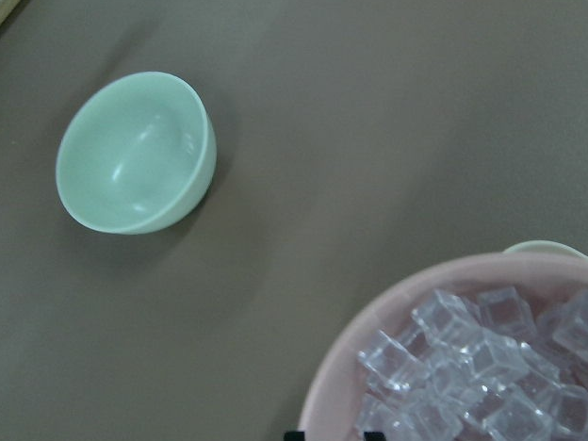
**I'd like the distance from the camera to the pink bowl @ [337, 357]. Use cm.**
about 20.2 centimetres

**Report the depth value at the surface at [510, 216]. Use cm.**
about 29.3 centimetres

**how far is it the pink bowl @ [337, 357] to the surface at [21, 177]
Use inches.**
about 15.6 inches

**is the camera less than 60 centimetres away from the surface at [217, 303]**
yes

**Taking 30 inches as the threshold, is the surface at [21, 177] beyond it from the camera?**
no

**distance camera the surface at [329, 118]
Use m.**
about 0.357 metres

